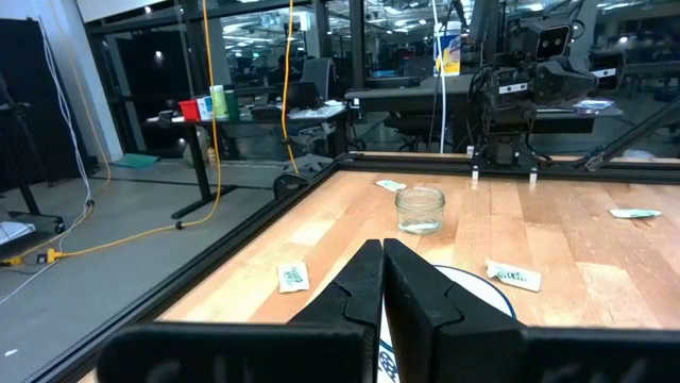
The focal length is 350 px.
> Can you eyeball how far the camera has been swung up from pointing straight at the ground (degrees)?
Roughly 69°.
